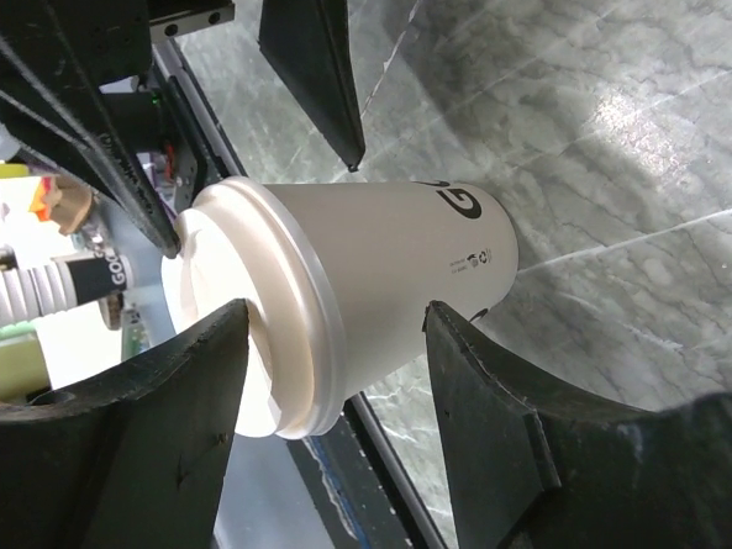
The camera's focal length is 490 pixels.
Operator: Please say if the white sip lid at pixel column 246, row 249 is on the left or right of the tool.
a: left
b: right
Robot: a
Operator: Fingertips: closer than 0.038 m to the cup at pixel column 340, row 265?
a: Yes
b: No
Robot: a
